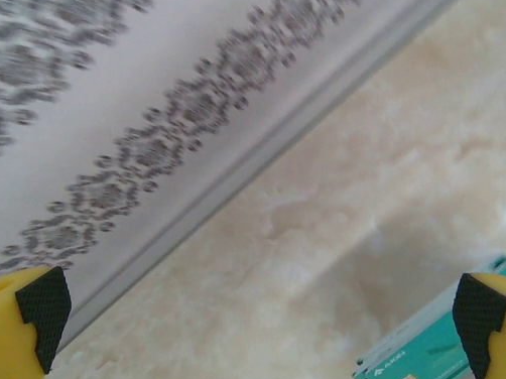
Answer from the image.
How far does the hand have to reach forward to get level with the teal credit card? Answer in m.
0.059
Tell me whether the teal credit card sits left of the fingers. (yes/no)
No
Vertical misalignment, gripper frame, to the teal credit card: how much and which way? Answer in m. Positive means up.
-0.103
